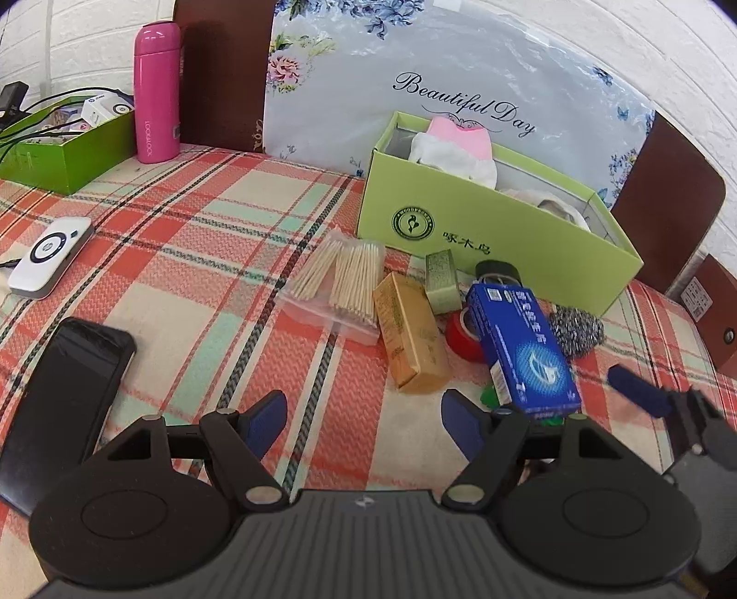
Comparing pixel 310,257 and the blue box at 521,346, the more distant object is pixel 310,257.
Weighing the pink bottle at 157,88 against the gold box at 410,337 for camera distance, the nearer is the gold box.
The steel scourer at 576,330 appears at a camera distance of 24.5 cm.
The image puts the lime green box at 498,231 at a depth of 27.3 cm.
Measured from the camera, the farther of pixel 394,479 and pixel 370,340 is pixel 370,340.
Between pixel 549,400 and the toothpick packet at 341,286, the greater distance from the camera belongs to the toothpick packet at 341,286.
The distance of the blue box at 521,346 from the gold box at 410,337 is about 7.8 cm.
Looking through the camera, the small olive box at 442,281 is about 25.0 cm away.
